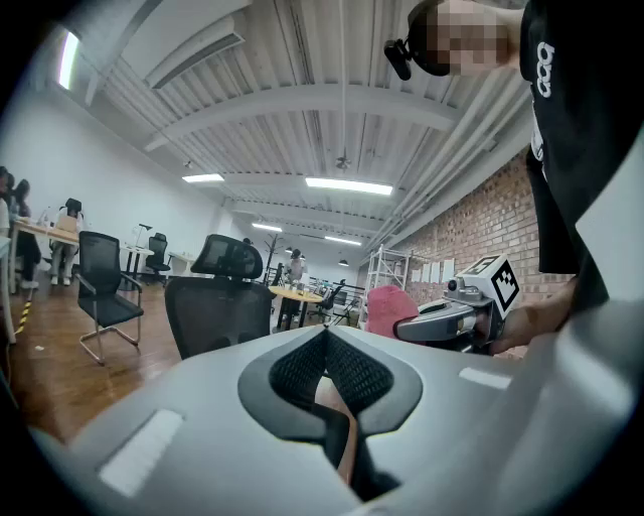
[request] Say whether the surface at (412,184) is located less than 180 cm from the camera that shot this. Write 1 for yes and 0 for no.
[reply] 0
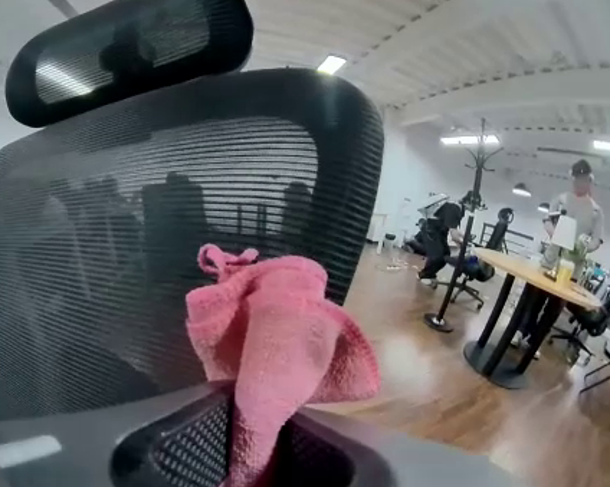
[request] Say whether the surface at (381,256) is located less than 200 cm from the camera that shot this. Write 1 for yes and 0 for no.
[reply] 0
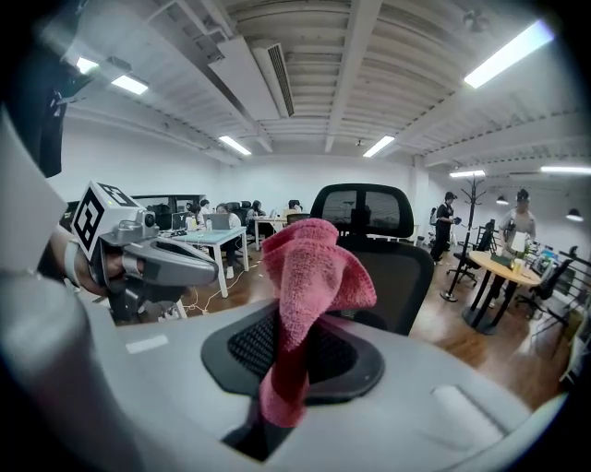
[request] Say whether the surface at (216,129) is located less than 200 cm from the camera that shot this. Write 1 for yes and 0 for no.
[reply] 0
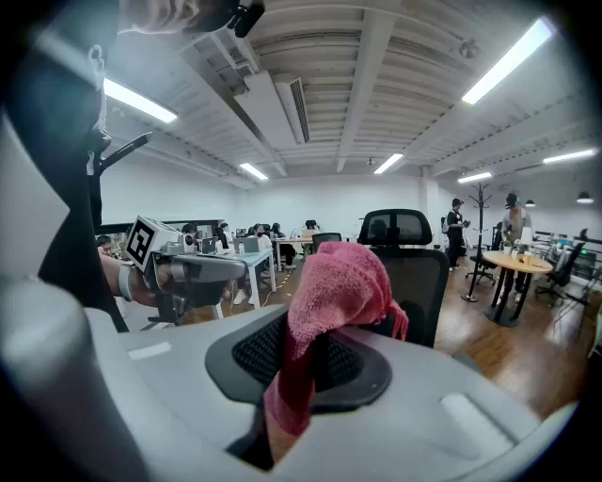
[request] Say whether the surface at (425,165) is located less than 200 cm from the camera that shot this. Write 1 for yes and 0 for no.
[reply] 0
